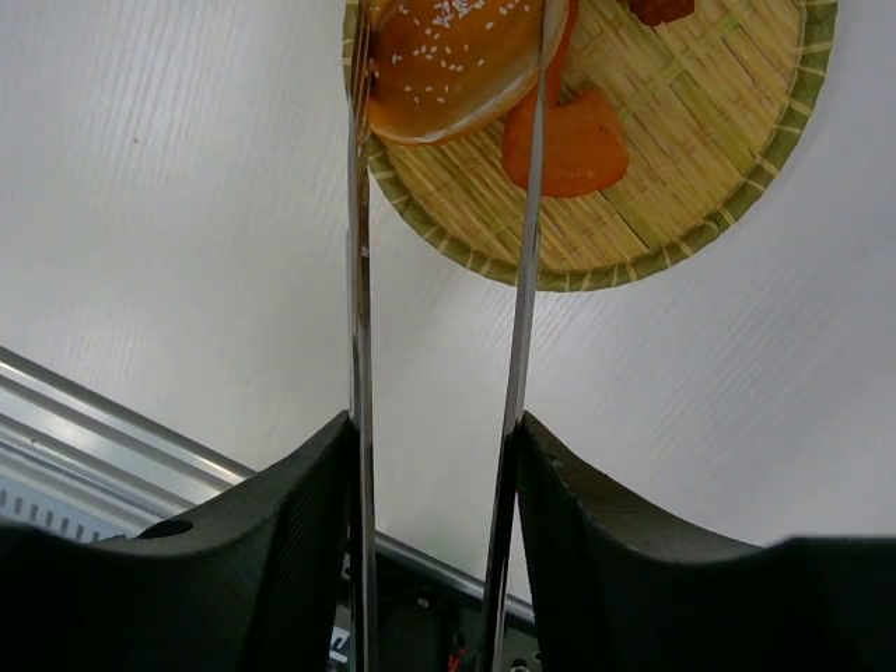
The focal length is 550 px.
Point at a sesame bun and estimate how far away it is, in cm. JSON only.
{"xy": [455, 62], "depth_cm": 17.3}
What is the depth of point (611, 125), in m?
0.208
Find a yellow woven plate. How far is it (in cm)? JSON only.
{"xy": [714, 90], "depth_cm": 21.0}
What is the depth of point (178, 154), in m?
0.256
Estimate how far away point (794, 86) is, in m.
0.201
